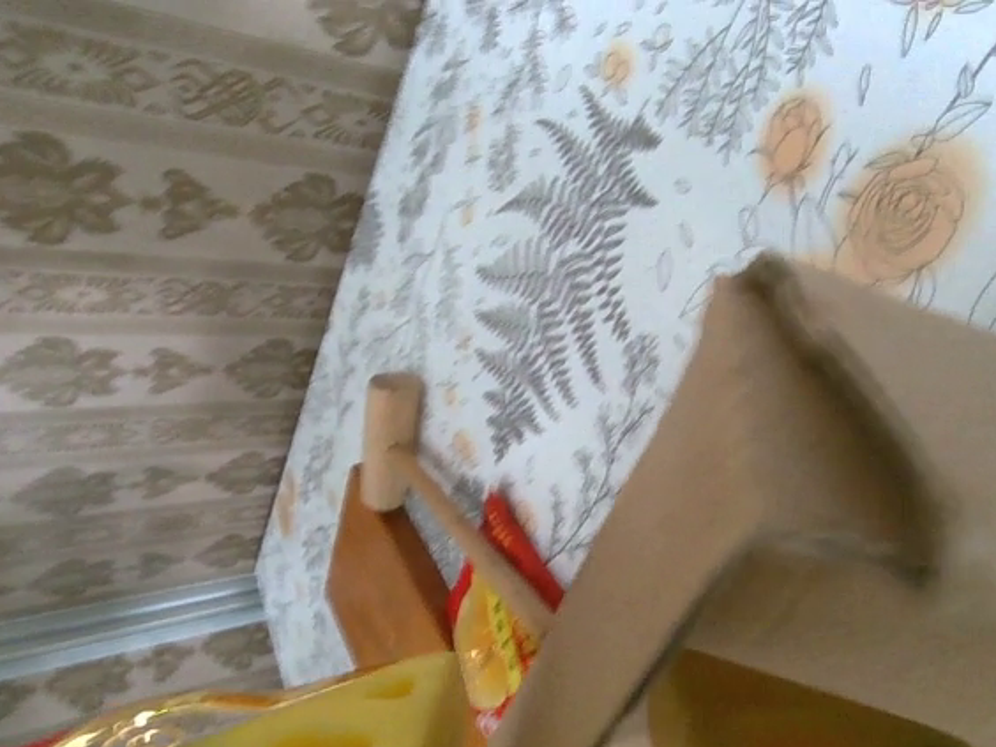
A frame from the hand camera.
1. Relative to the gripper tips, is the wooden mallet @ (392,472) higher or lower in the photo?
higher
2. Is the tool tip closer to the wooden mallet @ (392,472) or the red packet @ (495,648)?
the red packet
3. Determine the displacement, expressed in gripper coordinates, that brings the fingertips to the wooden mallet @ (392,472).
left 84 mm, then down 110 mm, then forward 258 mm
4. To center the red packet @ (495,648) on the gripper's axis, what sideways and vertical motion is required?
left 22 mm, then down 133 mm
